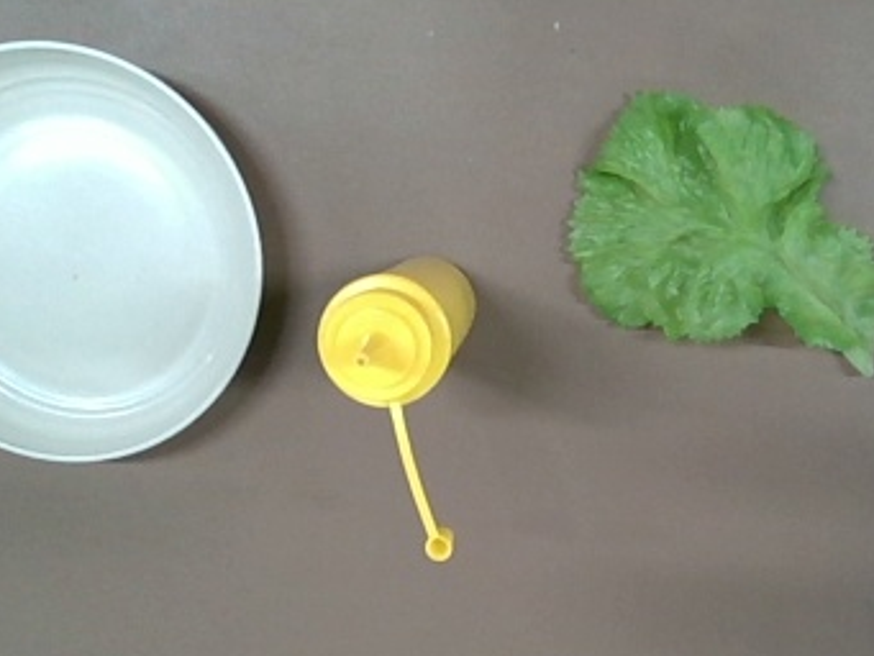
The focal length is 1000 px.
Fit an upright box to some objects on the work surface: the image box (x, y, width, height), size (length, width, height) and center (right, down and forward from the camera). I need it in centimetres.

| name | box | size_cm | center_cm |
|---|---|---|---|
| yellow squeeze bottle | [318, 256, 159, 305] | [9.7, 4.5, 15.4] | [0.4, 1.8, 41.8] |

